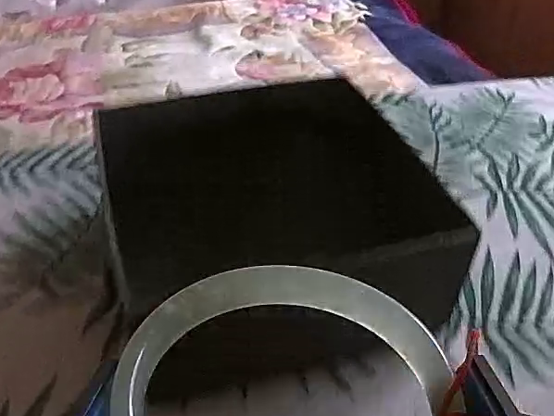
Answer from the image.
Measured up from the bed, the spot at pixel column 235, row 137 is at 1.4 inches.
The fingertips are 2.9 inches off the bed.
